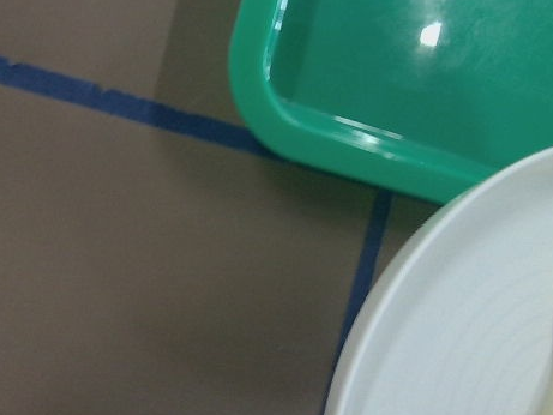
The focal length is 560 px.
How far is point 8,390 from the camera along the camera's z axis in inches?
8.37

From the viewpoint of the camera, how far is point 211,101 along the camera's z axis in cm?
23.0

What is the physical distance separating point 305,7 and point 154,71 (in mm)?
70

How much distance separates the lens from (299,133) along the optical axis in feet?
0.69

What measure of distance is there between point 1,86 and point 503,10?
224 mm

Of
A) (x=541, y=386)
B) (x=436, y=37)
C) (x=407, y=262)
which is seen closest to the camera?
(x=407, y=262)

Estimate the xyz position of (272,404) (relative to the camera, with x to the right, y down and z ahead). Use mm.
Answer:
(-2, 87, 252)

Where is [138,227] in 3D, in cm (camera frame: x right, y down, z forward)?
(-5.6, 0.8, 22.6)

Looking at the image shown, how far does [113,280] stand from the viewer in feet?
0.74

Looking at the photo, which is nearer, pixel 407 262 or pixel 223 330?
pixel 407 262

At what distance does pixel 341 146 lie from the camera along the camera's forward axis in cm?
21.6

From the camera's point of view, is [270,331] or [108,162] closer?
[108,162]

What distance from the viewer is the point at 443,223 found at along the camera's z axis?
6.39 inches

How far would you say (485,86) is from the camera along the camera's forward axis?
264 millimetres

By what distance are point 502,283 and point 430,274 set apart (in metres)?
0.03

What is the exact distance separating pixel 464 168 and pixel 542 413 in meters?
0.11

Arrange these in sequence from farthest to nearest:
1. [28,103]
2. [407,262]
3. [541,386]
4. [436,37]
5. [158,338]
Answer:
[436,37] > [158,338] > [28,103] > [541,386] > [407,262]

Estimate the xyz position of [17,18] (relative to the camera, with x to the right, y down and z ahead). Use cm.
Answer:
(-9.6, -7.0, 20.6)

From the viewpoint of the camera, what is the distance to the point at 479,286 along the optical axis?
175 mm

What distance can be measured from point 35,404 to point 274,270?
0.11 meters

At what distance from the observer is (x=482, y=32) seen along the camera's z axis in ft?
0.86

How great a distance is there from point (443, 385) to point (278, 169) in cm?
11.0
